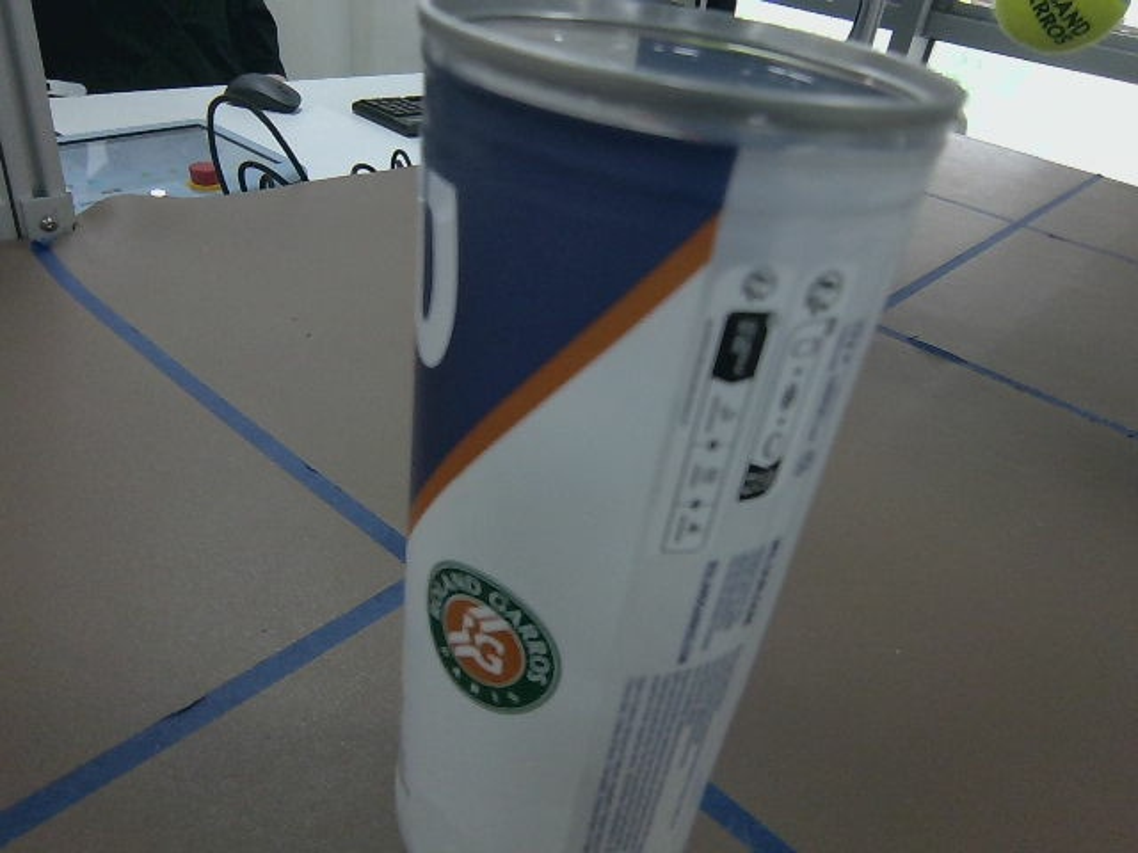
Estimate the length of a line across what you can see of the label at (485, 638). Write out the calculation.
Real size ≈ 2.9 cm
Edge pixels: (432, 573), (539, 704)
Apparent size = √((539 - 432)² + (704 - 573)²) = 169 px
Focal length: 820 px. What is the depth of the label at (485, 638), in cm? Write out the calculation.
Distance = focal length × real size / apparent size = 820 × 2.9 / 169 = 14.1 cm
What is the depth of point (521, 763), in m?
0.15
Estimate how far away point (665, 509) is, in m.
0.12
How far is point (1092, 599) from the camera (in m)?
0.36
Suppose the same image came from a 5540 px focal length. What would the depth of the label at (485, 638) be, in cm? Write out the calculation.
Distance = focal length × real size / apparent size = 5540 × 2.9 / 169 = 95.1 cm
